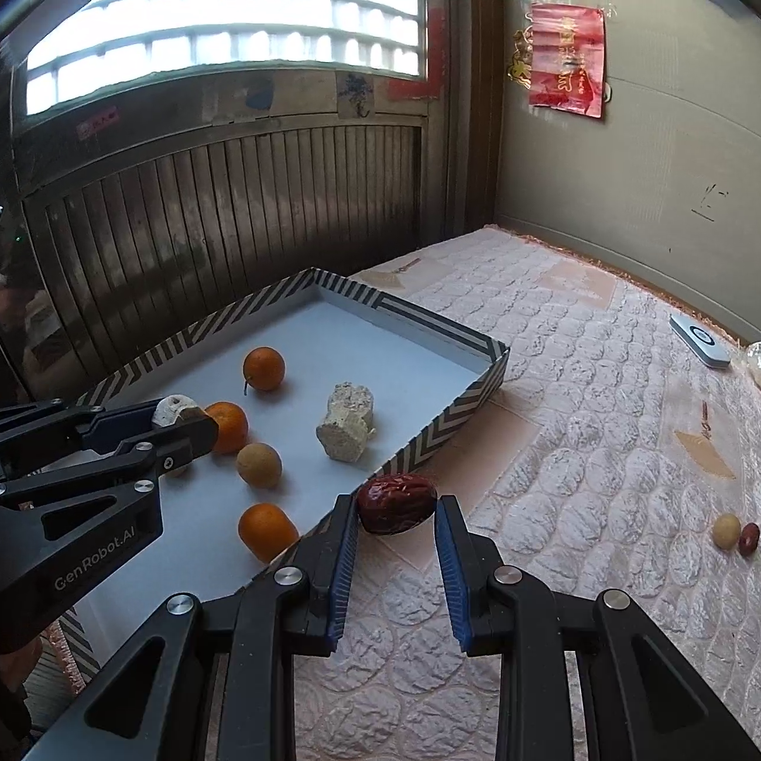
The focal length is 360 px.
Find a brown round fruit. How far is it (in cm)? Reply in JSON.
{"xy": [264, 366], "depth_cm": 24.5}
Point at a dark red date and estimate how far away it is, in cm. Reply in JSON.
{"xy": [397, 503], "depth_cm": 11.4}
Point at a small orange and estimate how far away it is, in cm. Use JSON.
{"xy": [264, 527], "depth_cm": 15.8}
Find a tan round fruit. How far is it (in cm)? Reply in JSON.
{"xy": [257, 460], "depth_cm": 19.3}
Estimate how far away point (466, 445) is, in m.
0.230
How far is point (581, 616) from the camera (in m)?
0.064
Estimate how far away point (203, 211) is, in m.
0.332
